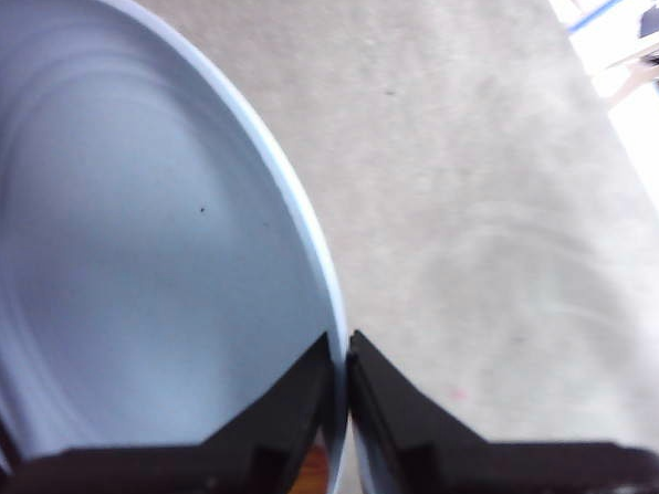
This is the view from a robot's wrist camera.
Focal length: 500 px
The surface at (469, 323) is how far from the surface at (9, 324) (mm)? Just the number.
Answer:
327
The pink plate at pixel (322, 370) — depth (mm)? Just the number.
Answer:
pink plate not visible
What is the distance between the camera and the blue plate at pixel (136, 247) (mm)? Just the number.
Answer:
170
